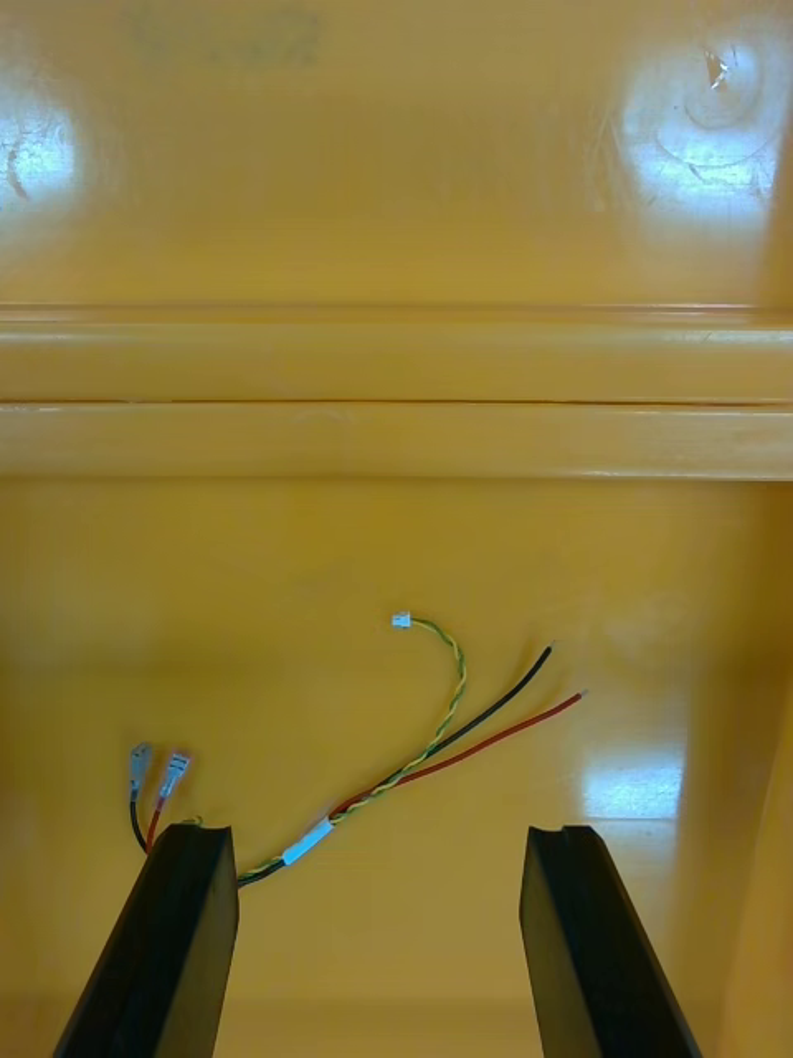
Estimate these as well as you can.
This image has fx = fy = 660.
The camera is 0.19 meters above the shelf.
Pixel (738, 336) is 0.06 meters above the shelf.
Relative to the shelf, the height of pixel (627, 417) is 0.06 meters.
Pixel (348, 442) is 0.06 meters above the shelf.
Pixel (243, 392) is 0.06 meters above the shelf.
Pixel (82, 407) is 0.06 meters above the shelf.
